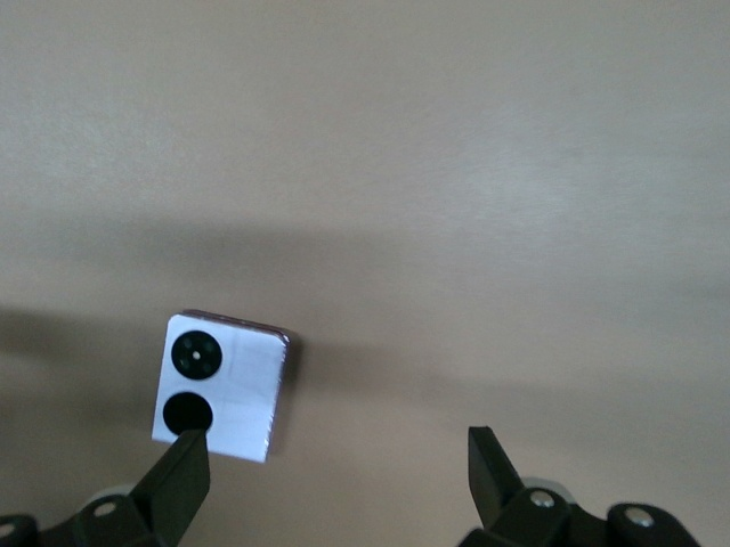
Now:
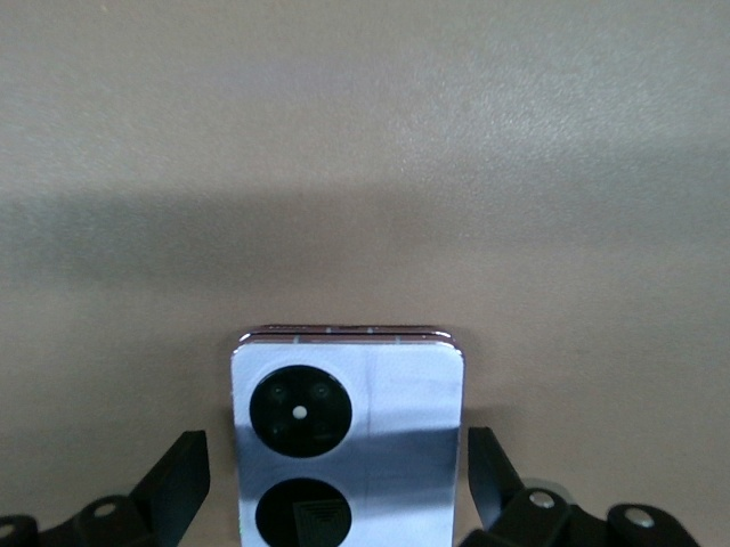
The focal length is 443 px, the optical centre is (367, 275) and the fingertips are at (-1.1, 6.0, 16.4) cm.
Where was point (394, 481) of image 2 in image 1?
[238, 404]
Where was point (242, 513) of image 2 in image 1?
[157, 405]
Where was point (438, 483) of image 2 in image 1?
[261, 410]
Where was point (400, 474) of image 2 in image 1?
[243, 401]
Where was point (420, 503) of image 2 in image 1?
[250, 419]
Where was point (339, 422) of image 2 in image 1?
[215, 364]
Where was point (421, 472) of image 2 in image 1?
[254, 402]
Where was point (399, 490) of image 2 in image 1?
[241, 409]
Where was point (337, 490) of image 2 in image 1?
[207, 402]
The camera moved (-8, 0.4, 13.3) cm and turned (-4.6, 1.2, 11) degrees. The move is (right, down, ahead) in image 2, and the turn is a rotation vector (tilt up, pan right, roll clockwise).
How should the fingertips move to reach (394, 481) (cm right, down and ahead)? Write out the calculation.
Match in image 1: (238, 404)
Lens distortion: small
Corrected for the turn = (238, 404) rotated by (4.6, -1.2, -11) degrees = (254, 390)
Parallax in x = 254 − 394 = -140 px
Pixels from centre = 254 − 367 = -113 px
Depth = (focal length × move right − pixels from centre × move ahead) / parallax = (443 × (-8) − (-113) × 13.3) / (-140) = (-3544 − (-1502.9)) / (-140) = -2041.1 / (-140) = 14.6 cm
Right of the camera = (x − centre x) × depth / focal length = (394 − 367) × 14.6 / 443 = 0.9 cm
Down from the camera = (y − centre y) × depth / focal length = (481 − 275) × 14.6 / 443 = 6.8 cm
From the fingertips = (right, down, depth) − fingertips = (0.9, 6.8, 14.6) − (-1.1, 6.0, 16.4) = (2.0, 0.8, -1.8) cm
Is that point where the fingertips would close? yes
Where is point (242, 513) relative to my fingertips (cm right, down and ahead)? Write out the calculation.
Match in image 1: (157, 405)
Lens distortion: small
Corrected for the turn = (157, 405) rotated by (4.6, -1.2, -11) degrees = (176, 406)
Parallax in y = 406 − 513 = -107 px
Pixels from centre = 406 − 275 = 131 px
Depth = (focal length × move down − pixels from centre × move ahead) / parallax = (443 × 0.4 − 131 × 13.3) / (-107) = (177.2 − 1742.3) / (-107) = -1565.1 / (-107) = 14.6 cm
Right of the camera = (x − centre x) × depth / focal length = (242 − 367) × 14.6 / 443 = -4.1 cm
Down from the camera = (y − centre y) × depth / focal length = (513 − 275) × 14.6 / 443 = 7.8 cm
From the fingertips = (right, down, depth) − fingertips = (-4.1, 7.8, 14.6) − (-1.1, 6.0, 16.4) = (-3.0, 1.8, -1.8) cm
Is that point where the fingertips would close? maybe
